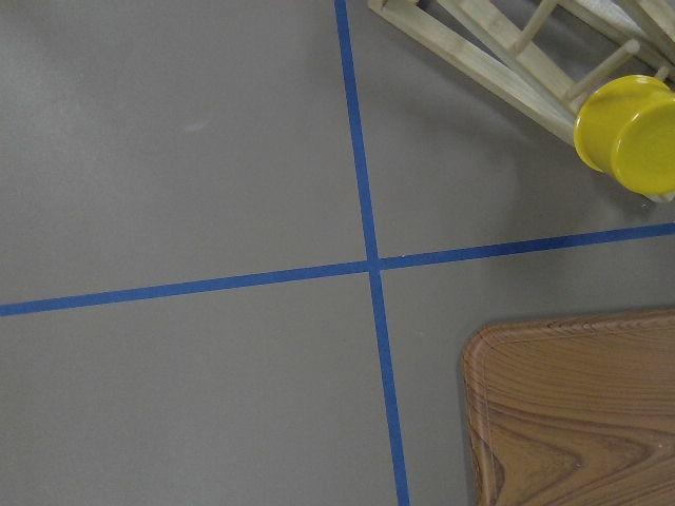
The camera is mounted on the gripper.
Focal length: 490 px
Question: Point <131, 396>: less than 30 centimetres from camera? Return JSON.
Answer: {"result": false}

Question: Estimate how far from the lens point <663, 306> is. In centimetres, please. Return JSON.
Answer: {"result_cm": 41.9}

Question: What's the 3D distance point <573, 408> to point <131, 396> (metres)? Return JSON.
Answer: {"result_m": 0.373}

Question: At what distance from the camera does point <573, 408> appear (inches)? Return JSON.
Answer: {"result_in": 15.8}

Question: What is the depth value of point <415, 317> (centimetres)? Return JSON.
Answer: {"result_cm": 42.3}

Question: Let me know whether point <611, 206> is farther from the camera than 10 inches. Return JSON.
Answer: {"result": true}

